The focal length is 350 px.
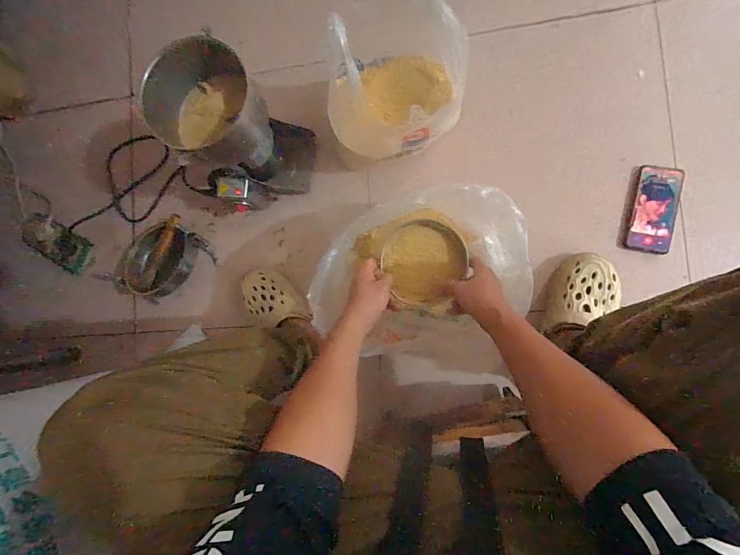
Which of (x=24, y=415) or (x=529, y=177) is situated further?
(x=529, y=177)

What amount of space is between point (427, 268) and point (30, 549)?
0.60m

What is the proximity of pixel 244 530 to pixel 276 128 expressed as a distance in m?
0.71

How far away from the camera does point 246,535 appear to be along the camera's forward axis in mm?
259

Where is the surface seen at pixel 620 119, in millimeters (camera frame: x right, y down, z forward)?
(519, -327, 733)

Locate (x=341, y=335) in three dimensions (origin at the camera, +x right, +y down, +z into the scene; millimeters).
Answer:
(-39, 79, 478)

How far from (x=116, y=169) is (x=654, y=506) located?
1092 millimetres

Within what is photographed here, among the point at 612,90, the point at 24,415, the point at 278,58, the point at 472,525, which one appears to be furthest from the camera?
the point at 278,58

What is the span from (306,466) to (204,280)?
601 mm

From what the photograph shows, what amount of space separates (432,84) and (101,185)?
30.68 inches

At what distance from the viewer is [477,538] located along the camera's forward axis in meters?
0.34

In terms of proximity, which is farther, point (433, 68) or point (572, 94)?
point (572, 94)

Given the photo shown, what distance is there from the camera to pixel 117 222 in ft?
2.85

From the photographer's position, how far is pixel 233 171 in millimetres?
675

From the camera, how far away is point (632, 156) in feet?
2.41

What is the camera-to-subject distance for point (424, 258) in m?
0.60

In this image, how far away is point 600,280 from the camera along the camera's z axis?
2.124 ft

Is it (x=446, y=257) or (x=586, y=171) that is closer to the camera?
(x=446, y=257)

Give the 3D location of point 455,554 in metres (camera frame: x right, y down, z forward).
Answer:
(0.079, 0.256, 0.328)

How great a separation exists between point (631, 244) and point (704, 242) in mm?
124

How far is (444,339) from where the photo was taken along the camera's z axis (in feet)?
2.29

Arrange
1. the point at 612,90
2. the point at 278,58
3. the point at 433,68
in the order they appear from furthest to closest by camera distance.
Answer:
1. the point at 278,58
2. the point at 612,90
3. the point at 433,68

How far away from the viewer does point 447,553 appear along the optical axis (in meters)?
0.33
